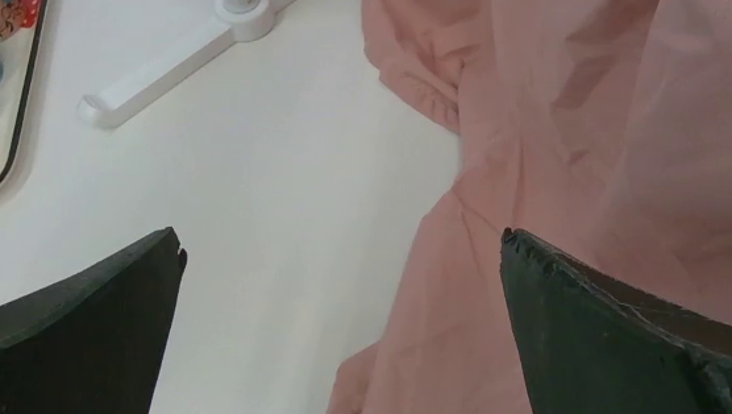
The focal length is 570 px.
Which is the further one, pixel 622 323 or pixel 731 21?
pixel 731 21

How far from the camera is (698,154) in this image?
0.145m

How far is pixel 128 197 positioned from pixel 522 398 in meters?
0.342

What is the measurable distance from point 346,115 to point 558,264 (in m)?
0.401

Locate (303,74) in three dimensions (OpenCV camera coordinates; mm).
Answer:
(-59, -124, 527)

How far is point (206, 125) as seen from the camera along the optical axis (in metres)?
0.502

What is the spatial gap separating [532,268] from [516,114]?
0.839 feet

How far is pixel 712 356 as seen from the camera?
6.9cm

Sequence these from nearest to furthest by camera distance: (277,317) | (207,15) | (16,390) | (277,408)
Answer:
1. (16,390)
2. (277,408)
3. (277,317)
4. (207,15)

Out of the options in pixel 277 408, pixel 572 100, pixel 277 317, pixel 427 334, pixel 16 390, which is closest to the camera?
pixel 16 390

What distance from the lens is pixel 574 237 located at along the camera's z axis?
0.976ft

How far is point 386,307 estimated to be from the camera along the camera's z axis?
41.4cm

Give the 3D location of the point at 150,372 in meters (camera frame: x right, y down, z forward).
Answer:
(-0.048, 0.037, 0.128)

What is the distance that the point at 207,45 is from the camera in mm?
527

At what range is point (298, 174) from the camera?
0.473m

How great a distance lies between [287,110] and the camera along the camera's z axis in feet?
1.664

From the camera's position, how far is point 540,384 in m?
0.123

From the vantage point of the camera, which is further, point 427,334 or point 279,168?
point 279,168

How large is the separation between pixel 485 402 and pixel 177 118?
0.357 m

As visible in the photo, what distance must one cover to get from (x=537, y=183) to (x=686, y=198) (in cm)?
18.7

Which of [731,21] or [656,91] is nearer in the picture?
[731,21]

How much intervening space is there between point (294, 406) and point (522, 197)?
201 mm

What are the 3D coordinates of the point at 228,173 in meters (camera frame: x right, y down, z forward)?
(-0.117, -0.029, 0.476)
